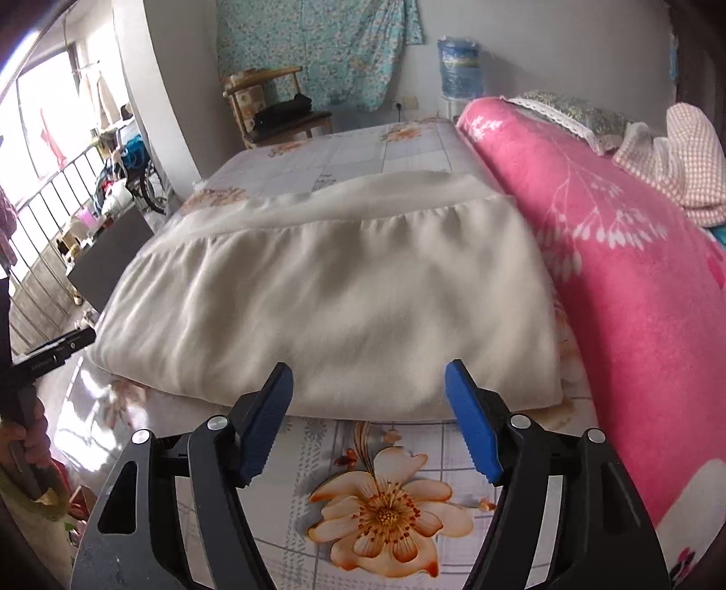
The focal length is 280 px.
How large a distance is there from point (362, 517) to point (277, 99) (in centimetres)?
205.5

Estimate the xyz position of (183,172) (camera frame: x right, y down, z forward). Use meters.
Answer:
(-1.151, -0.767, 1.296)

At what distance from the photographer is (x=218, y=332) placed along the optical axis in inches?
7.25

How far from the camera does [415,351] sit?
153mm

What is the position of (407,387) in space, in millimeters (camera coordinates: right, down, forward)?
(19, 48, 143)

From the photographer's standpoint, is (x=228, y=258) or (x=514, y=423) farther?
(x=228, y=258)

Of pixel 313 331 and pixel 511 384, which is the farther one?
pixel 313 331

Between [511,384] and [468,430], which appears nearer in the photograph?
[468,430]

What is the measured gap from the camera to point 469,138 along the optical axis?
0.486m

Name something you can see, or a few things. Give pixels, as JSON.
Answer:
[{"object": "checked cloth", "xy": [681, 168]}, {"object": "rolled pink blanket", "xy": [635, 282]}]

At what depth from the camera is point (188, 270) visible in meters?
0.228

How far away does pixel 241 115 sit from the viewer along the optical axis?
3.655ft

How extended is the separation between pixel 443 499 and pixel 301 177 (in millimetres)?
455

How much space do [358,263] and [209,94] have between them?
6.425 ft

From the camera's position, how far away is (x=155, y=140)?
1.112m

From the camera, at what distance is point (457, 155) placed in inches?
14.40

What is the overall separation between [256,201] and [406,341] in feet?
0.797

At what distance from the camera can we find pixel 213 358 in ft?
0.558
